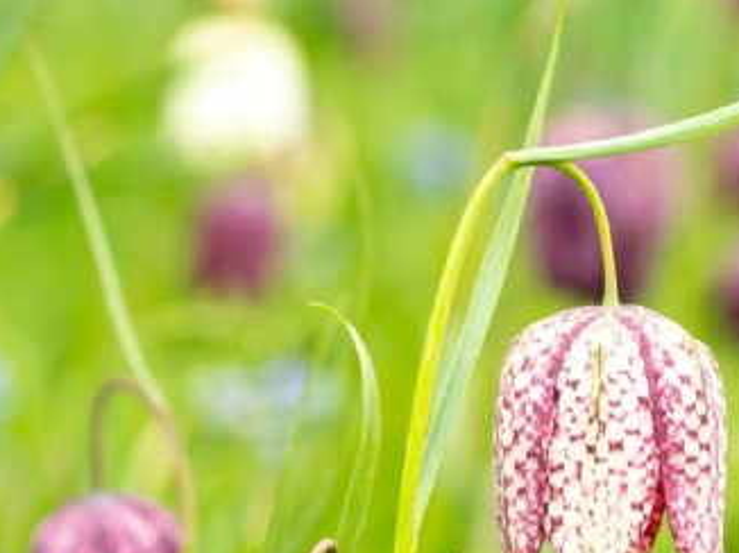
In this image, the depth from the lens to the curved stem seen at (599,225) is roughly 50.2 cm.
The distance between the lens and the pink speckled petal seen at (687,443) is 51.7 cm.
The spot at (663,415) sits 51.5 cm from the camera.
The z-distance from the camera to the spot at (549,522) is 51.9 cm.
